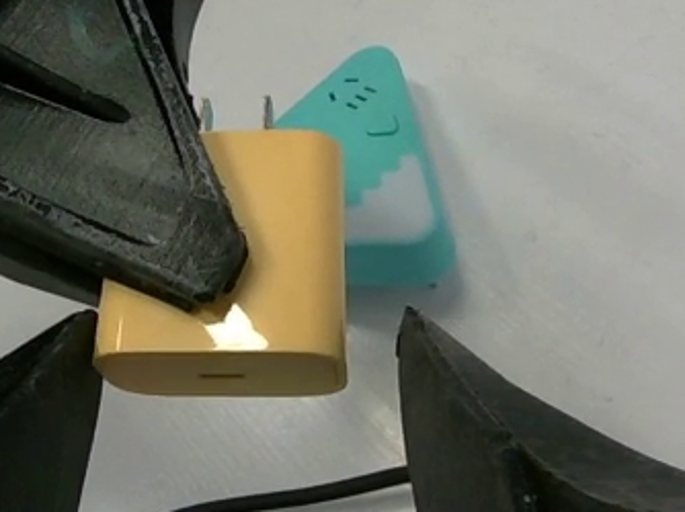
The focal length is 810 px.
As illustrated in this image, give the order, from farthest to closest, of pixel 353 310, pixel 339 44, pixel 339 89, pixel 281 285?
pixel 339 44
pixel 339 89
pixel 353 310
pixel 281 285

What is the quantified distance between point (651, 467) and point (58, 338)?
0.086 meters

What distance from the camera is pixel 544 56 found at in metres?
0.435

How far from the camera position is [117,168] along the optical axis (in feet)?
0.446

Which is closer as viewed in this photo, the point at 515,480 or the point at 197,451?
the point at 515,480

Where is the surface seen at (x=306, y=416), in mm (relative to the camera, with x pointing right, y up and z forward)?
(-16, -70, 356)

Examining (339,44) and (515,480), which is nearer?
(515,480)

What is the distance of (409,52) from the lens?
1.478ft

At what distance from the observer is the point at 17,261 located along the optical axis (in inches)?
6.32

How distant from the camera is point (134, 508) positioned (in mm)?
346

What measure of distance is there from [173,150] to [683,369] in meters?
0.275

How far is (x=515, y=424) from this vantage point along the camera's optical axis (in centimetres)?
9.4

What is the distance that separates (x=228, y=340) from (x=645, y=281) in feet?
0.924

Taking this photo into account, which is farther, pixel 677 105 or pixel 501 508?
pixel 677 105

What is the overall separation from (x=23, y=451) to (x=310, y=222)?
58 mm

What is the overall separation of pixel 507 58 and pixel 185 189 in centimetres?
33.9

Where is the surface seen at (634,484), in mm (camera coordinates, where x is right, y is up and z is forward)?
(26, -21, 75)

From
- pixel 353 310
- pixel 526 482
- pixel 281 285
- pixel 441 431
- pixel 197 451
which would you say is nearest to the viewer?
pixel 526 482

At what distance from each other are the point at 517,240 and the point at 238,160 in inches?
10.37

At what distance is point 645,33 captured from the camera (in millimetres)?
432

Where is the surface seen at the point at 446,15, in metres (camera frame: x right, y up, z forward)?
(0.058, 0.137, 0.461)

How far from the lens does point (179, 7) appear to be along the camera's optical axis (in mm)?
196

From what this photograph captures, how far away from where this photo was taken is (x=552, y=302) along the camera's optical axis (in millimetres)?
367
